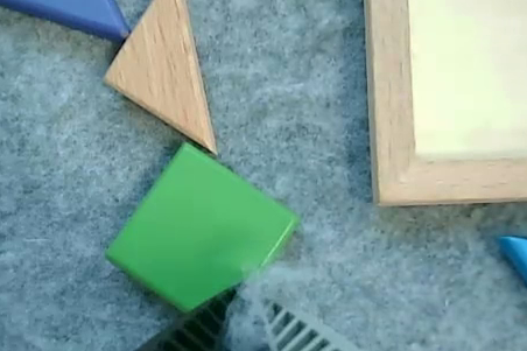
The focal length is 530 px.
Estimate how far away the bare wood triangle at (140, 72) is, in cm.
13.5
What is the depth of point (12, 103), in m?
0.14
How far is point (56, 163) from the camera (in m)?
0.14
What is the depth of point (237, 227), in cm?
12.9
